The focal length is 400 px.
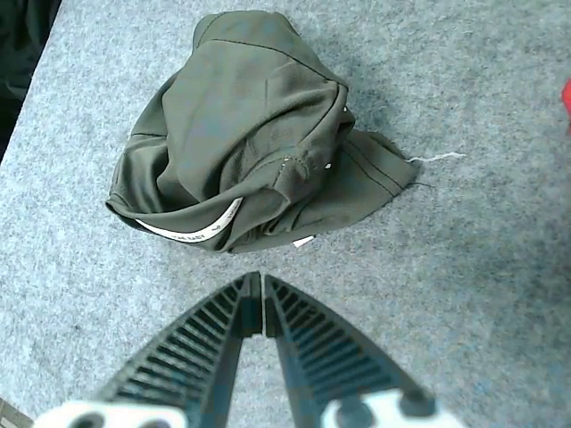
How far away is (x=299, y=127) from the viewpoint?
188 mm

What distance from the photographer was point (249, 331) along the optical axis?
0.119 m

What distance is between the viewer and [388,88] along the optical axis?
25.2cm

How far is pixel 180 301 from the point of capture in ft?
0.917

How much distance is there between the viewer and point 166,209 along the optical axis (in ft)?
0.840

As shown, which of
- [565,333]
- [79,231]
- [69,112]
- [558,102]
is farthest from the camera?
[69,112]

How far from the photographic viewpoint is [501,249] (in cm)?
21.1

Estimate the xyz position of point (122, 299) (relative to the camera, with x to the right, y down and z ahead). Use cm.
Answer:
(-11.9, 6.2, 29.8)

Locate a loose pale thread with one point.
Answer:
(438, 157)

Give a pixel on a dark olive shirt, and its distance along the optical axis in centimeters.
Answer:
(242, 152), 20.1 centimeters

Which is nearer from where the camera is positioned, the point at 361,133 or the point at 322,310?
the point at 322,310

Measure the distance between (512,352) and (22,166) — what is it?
1.353 ft

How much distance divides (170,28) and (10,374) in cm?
31.2

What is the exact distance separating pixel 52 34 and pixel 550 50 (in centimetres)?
42.5

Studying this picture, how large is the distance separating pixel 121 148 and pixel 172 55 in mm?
87

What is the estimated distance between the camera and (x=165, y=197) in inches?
10.10

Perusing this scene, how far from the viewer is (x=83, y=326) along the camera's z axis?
307 millimetres

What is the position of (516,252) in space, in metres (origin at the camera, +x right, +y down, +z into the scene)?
(0.119, 0.019, 0.208)

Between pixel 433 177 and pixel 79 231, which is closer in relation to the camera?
pixel 433 177
